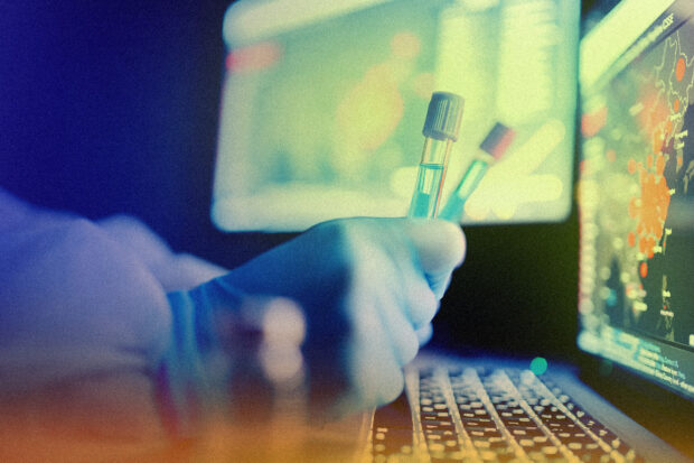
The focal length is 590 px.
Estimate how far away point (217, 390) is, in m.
0.257
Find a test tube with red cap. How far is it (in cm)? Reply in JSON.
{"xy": [478, 169], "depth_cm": 28.2}
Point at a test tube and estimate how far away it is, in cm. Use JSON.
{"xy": [435, 153], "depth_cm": 28.0}
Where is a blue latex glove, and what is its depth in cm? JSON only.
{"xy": [337, 304], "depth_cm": 23.3}
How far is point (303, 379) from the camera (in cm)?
23.7
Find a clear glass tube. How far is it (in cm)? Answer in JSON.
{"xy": [430, 178], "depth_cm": 28.4}
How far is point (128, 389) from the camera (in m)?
0.246
